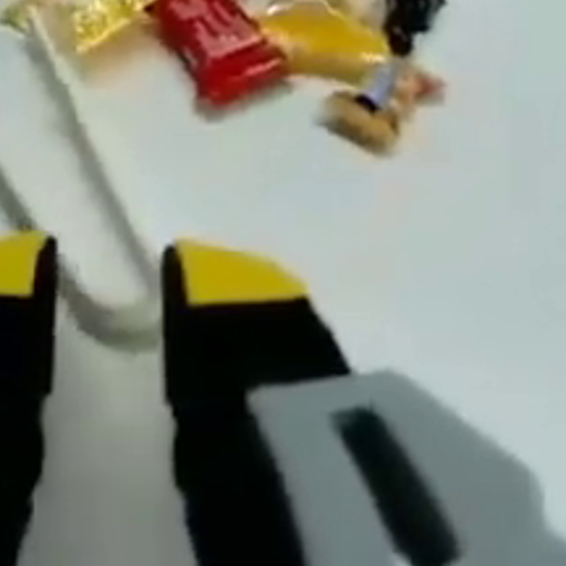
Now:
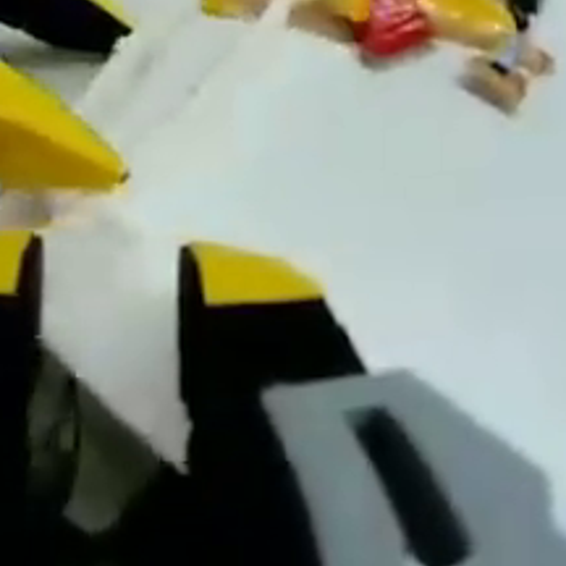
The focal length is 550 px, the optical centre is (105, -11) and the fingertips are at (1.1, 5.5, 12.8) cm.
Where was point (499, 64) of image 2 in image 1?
[367, 98]
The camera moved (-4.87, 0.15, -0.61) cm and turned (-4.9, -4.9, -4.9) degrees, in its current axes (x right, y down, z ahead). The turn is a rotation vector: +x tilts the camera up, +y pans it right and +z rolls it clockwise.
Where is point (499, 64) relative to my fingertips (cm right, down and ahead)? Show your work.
In image 1: (367, 98)
Lens distortion: too large to triangulate
Depth by eye ≈ 16.0 cm
Right of the camera ≈ 14.2 cm
Down from the camera ≈ 2.7 cm
Offset = (right, down, depth) - fingertips = (14.2, 2.7, 16.0) - (1.1, 5.5, 12.8) = (13.1, -2.8, 3.2) cm
Would closing now pinch that exact spot? no
